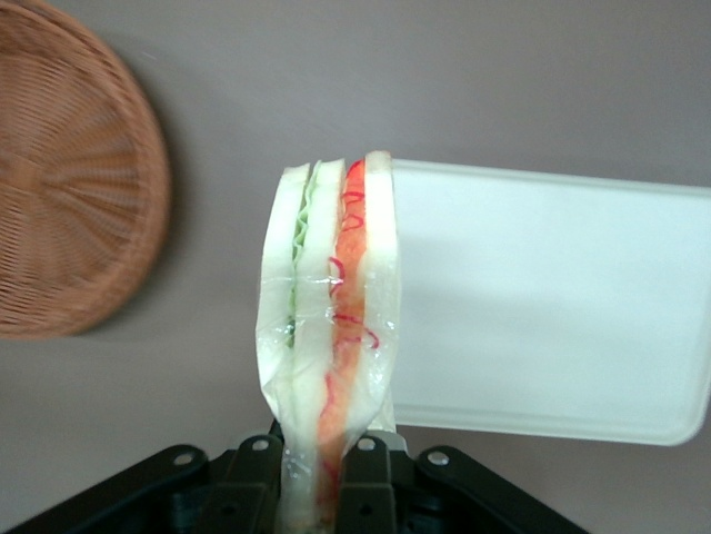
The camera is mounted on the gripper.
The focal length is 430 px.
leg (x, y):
not in the image
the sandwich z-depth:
13.1 centimetres
